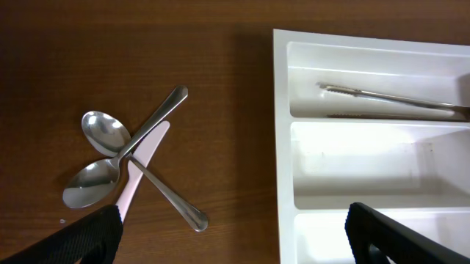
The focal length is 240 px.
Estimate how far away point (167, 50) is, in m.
0.33
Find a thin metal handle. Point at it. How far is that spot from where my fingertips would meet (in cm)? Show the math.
Where the fingertips would meet: pixel (233, 216), depth ~ 9.5 cm
Thin metal handle: pixel (194, 217), depth ~ 28.3 cm
Forward = object depth - fingertip depth = 28.3 - 9.5 = 18.8 cm
Right of the fingertips ~ -4.8 cm
Down from the fingertips ~ 6.7 cm
Straight-line distance = sqrt(forward**2 + right**2 + down**2) = sqrt(18.8**2 + (-4.8)**2 + 6.7**2) = 20.5 cm
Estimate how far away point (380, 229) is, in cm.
7.4
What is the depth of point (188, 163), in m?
0.30
